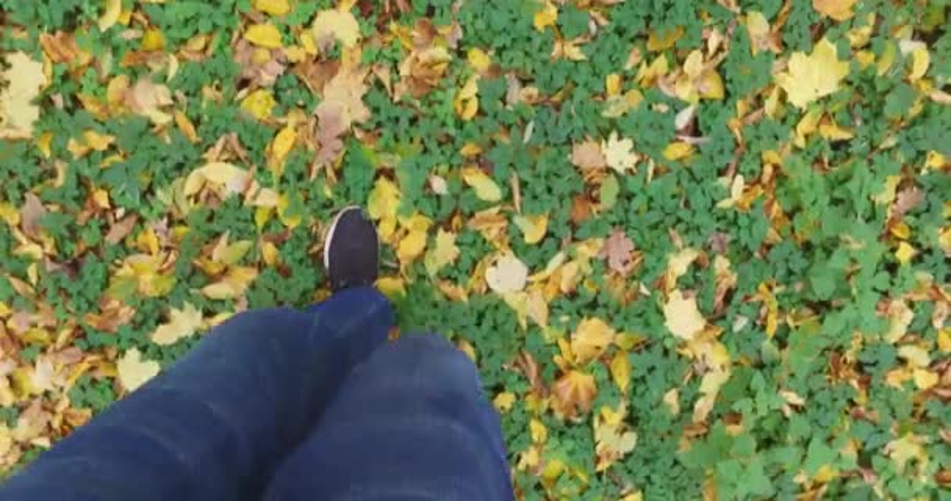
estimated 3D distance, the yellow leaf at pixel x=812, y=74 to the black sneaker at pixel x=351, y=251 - 1.1 meters
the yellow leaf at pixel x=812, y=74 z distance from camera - 3.2 meters
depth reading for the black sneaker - 3.2 meters
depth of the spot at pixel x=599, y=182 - 3.2 meters
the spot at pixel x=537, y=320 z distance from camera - 3.2 meters
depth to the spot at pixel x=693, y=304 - 3.2 meters
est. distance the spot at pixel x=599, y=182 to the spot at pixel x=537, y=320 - 0.3 meters
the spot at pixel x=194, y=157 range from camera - 3.2 meters
